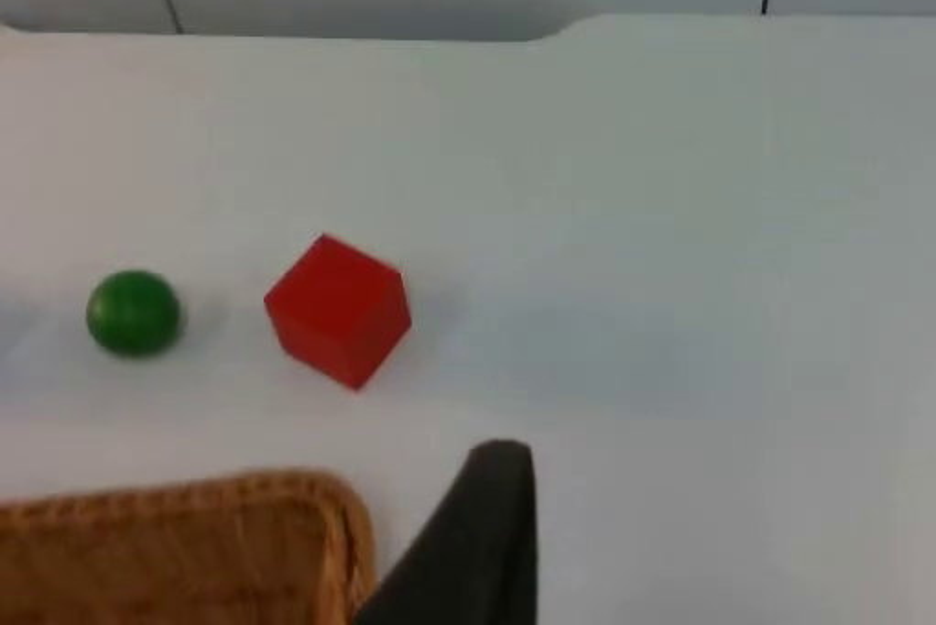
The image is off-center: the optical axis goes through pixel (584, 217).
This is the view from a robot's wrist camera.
Question: Compute the position of the green ball relative to the camera in centimetres. Axis convention: x right, y down, z forward.
Answer: -22.0, 4.6, 54.7

